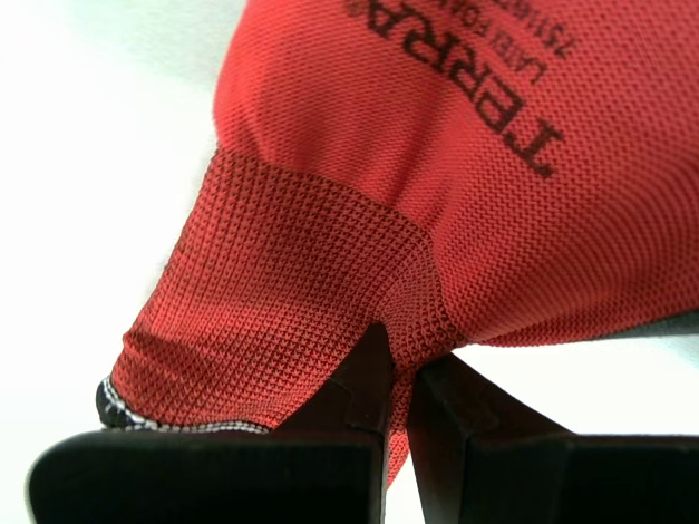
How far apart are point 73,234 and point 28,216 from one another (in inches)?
0.52

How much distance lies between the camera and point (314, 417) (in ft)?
0.20

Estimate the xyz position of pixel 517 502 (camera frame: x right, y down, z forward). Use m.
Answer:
(0.017, 0.025, 0.043)

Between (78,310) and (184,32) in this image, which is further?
(78,310)

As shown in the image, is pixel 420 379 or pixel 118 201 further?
pixel 118 201

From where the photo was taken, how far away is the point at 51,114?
0.345ft

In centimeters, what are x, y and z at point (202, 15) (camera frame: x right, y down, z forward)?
(-3.1, -5.1, 9.0)

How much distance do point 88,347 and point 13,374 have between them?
0.03 metres

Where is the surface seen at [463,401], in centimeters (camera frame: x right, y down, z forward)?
(1.7, 2.2, 6.6)

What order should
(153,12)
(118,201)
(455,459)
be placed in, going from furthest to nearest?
(118,201) → (153,12) → (455,459)

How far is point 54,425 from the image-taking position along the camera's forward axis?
0.501 feet

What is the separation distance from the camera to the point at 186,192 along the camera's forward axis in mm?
108

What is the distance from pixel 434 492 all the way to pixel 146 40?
0.11 m

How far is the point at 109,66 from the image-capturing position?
0.320ft

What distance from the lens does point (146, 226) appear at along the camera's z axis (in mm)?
113

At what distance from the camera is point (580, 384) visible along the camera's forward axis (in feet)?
0.48

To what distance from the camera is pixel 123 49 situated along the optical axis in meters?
0.10

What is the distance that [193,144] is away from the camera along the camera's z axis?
10.2 cm

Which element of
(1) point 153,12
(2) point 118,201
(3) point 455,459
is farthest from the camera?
(2) point 118,201

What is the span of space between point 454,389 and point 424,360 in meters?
0.01

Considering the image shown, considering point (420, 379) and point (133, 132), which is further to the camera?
point (133, 132)

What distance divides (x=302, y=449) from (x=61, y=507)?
0.02 m

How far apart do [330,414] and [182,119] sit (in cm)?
7.5
